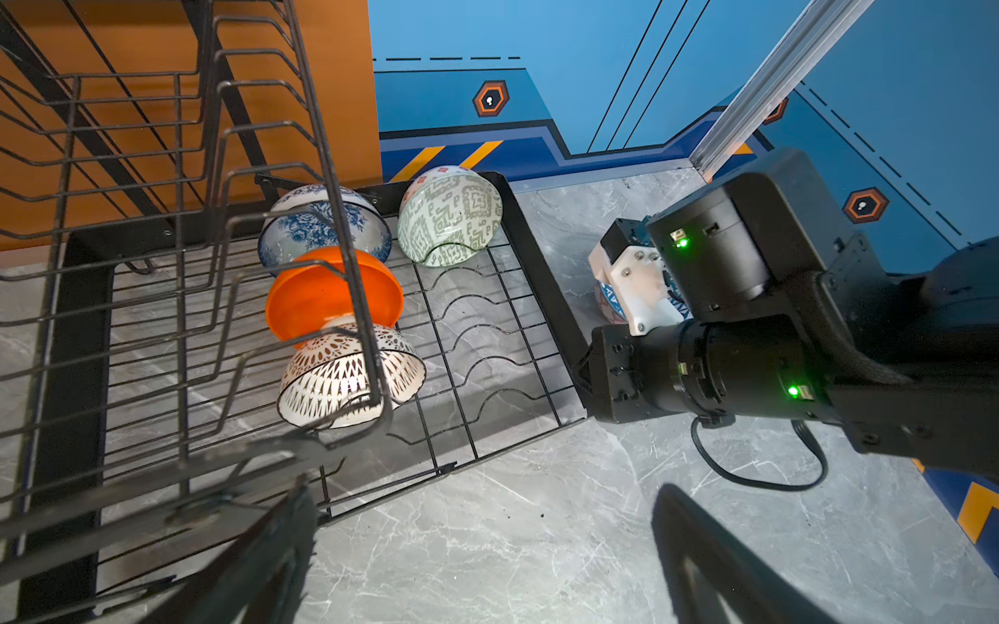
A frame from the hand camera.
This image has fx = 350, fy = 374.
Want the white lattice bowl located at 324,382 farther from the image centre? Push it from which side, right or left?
right
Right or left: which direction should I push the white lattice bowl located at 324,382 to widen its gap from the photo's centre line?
left
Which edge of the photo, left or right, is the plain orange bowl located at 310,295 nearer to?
left
